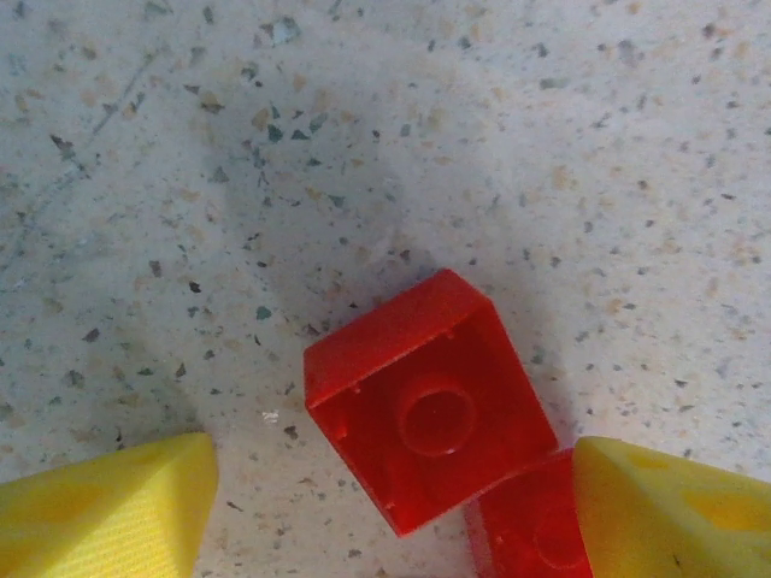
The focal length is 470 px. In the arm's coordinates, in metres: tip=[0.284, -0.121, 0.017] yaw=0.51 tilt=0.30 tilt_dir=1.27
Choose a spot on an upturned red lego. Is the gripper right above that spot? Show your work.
Upturned red lego: at (428, 399)
Where the gripper would land: (391, 460)
Gap right in the picture ~ 0.003 m
Gap up in the picture ~ 0.021 m
Picture right, in the arm's axes = (cos(yaw), sin(yaw)) = (cos(0.51), sin(0.51)) = (0.873, 0.488)
Picture up, in the arm's axes = (-sin(yaw), cos(yaw)) = (-0.488, 0.873)
Move = gap right * picture right + gap up * picture up = 0.003 * (0.873, 0.488) + 0.021 * (-0.488, 0.873) = (-0.008, 0.020) m
Target = tip + move = (0.284, -0.121) + (-0.008, 0.020) = (0.276, -0.101) m
Distance to move = sqrt((-0.008)**2 + 0.020**2) = 0.022 m
Lined up (within 0.02 m)? 0.022 >= 0.02, so no
